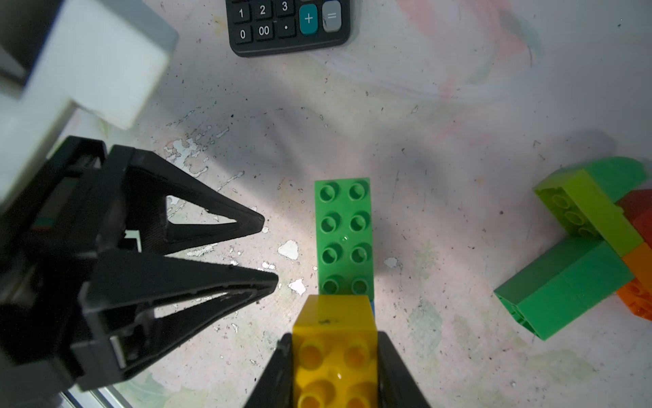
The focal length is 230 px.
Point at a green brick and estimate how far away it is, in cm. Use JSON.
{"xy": [343, 233], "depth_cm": 12.7}
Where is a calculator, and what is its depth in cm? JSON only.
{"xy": [290, 28], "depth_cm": 21.9}
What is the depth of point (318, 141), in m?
0.233
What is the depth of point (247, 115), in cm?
24.2
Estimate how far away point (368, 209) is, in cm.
12.6
